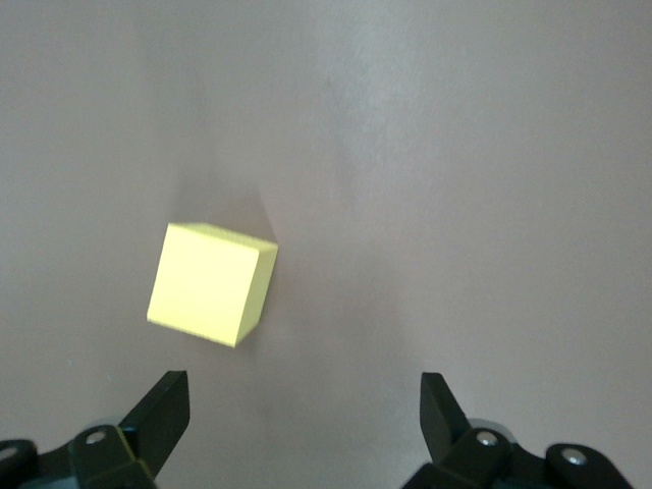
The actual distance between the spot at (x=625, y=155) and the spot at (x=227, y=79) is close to 11.5 inches.
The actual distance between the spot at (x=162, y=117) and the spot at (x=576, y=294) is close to 13.3 inches.
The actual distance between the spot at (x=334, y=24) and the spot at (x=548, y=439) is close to 13.8 inches.
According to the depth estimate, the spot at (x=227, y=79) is 11.6 inches from the camera.
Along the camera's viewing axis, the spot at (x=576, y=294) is 11.4 inches out.
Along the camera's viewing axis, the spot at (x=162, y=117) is 11.8 inches out.
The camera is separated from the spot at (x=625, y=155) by 11.0 inches.
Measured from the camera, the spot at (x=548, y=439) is 11.8 inches away.
